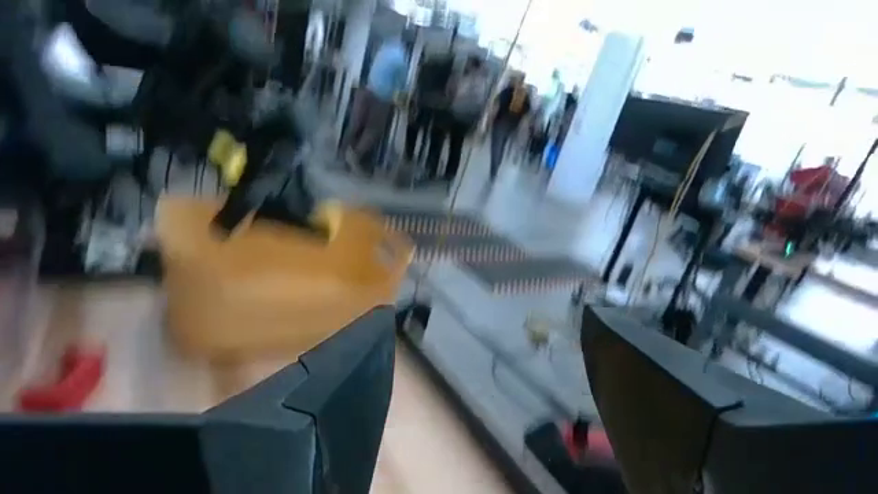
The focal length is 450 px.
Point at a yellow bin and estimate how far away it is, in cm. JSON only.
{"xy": [239, 295], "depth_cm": 45.0}
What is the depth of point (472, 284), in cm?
311.9
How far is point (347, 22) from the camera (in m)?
4.694
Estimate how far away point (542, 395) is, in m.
2.126
